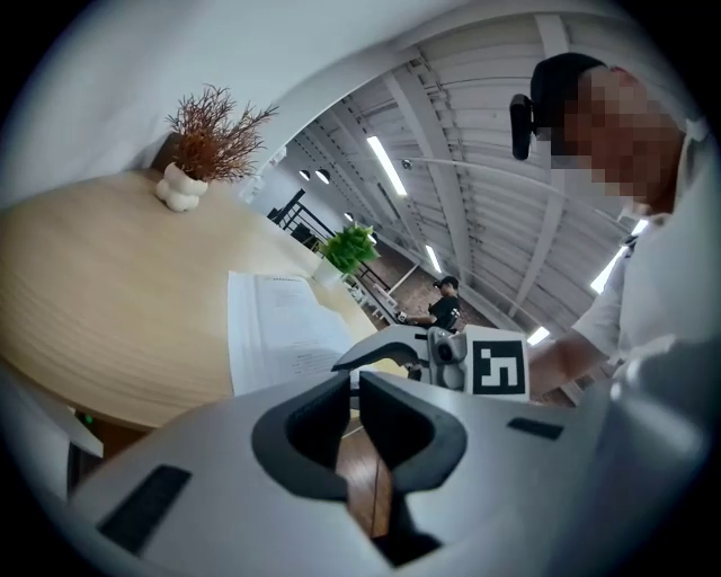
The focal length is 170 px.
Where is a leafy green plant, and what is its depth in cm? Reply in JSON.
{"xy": [349, 249], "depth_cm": 63.0}
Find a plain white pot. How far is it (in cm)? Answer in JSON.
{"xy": [327, 275], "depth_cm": 65.2}
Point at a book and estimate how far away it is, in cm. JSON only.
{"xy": [284, 337], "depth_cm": 23.7}
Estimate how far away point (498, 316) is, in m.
3.52
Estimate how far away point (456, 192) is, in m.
2.28
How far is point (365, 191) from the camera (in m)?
4.42
